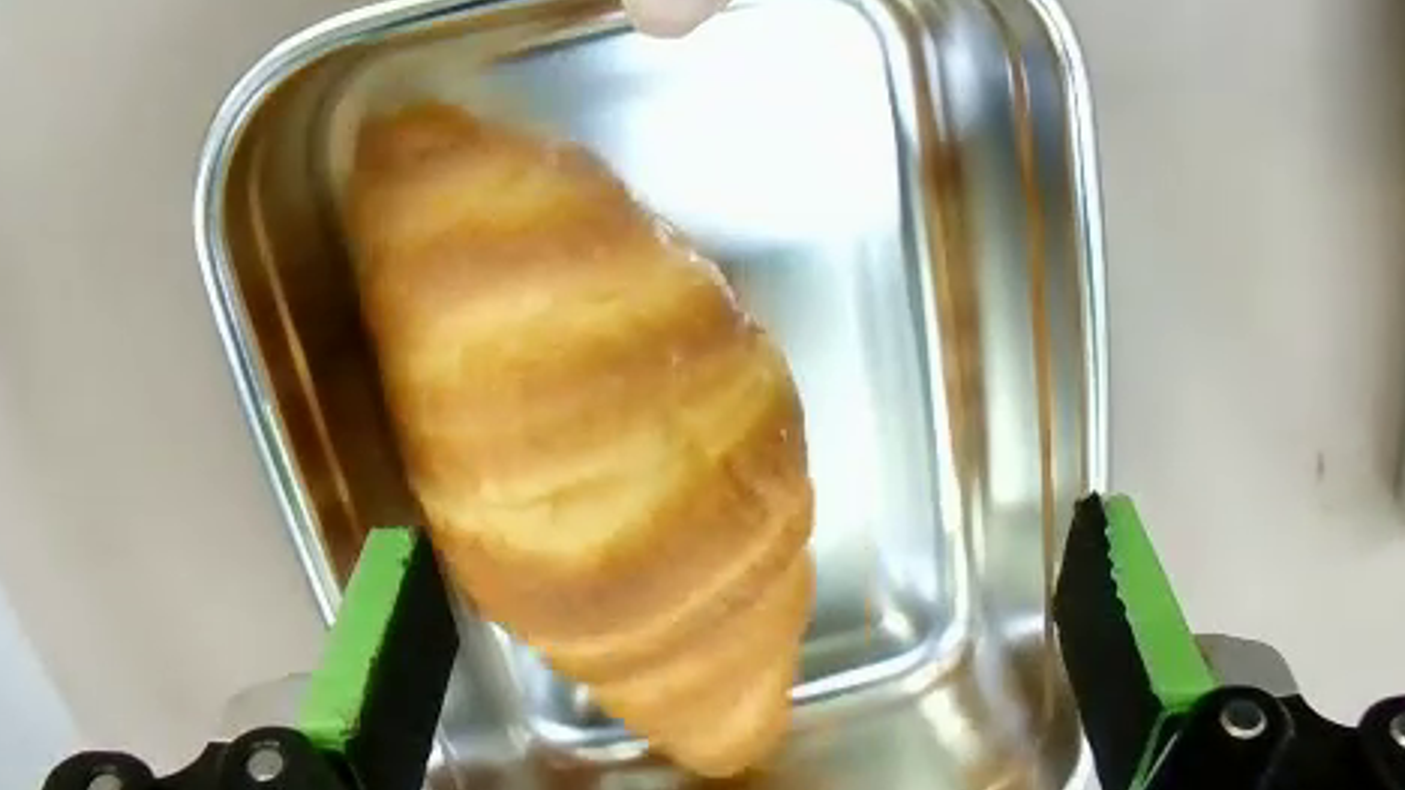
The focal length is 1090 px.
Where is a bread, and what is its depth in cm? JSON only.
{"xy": [595, 416], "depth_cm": 16.5}
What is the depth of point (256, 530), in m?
0.215
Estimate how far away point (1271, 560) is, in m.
0.248
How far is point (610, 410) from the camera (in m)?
0.166
